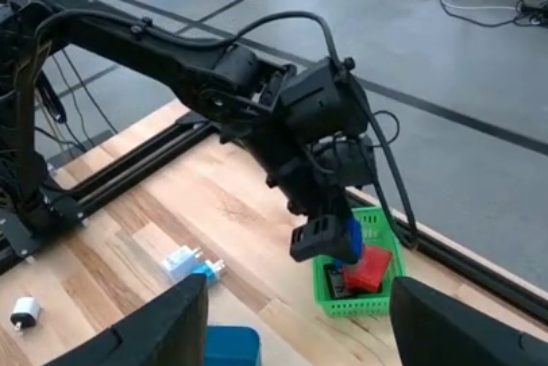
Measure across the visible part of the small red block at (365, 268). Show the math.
Physical span ≈ 6.3 cm
Edge pixels: (356, 289), (375, 246)
Span in pixels = √((375 - 356)² + (289 - 246)²) = 47 px
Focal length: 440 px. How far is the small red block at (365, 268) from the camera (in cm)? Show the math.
Distance = focal length × physical span / span in pixels = 440 × 6.3 / 47 = 59.0 cm
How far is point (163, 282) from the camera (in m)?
0.661
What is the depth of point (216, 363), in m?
0.556
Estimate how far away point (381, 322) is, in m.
0.564
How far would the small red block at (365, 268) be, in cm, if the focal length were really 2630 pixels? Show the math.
Distance = focal length × physical span / span in pixels = 2630 × 6.3 / 47 = 352.5 cm
